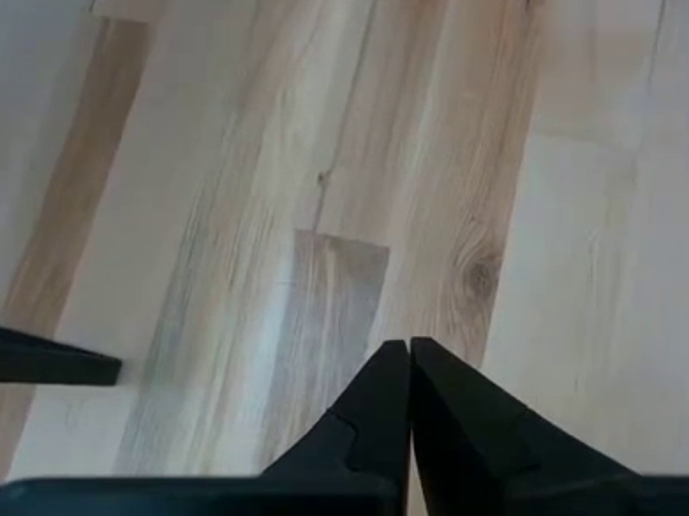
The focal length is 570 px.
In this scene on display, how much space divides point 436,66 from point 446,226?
0.072 meters

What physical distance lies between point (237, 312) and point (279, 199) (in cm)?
5.0

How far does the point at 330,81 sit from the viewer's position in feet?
0.825

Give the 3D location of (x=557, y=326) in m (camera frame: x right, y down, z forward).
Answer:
(0.081, 0.026, 0.215)

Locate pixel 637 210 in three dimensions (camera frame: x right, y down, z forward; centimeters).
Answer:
(11.4, -1.8, 22.0)

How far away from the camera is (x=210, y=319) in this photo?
0.235 meters

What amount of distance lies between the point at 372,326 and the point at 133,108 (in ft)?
0.490

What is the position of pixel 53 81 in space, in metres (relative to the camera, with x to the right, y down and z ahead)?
(-0.138, -0.084, 0.273)

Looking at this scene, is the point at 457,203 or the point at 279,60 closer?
the point at 457,203

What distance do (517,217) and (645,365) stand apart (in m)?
0.073

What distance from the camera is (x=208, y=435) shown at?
0.737 feet

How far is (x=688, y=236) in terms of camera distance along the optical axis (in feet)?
0.704

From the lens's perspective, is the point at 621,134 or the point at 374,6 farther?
the point at 374,6

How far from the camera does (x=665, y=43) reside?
0.233 m

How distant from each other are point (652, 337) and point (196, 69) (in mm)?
222

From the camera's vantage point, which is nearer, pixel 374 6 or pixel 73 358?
pixel 73 358

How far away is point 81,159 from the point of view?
0.261 meters

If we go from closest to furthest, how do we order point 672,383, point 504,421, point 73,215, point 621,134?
point 504,421
point 672,383
point 621,134
point 73,215

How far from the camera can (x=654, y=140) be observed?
22.5 centimetres

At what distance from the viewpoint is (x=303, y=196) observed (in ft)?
0.791

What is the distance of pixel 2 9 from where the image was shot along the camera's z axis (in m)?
0.287

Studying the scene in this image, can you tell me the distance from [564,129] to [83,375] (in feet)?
0.696

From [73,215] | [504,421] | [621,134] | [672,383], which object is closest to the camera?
[504,421]
